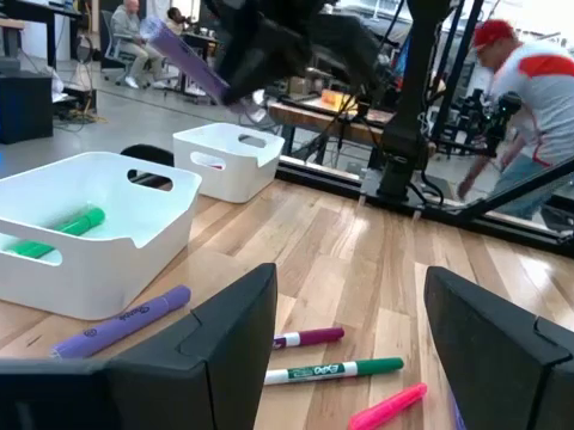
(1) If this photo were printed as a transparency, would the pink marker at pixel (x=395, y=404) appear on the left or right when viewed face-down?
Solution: left
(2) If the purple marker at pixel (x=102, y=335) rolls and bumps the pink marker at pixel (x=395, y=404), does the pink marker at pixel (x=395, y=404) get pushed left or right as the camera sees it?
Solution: right
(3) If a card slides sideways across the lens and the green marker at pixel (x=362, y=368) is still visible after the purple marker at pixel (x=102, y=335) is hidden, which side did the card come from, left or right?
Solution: left
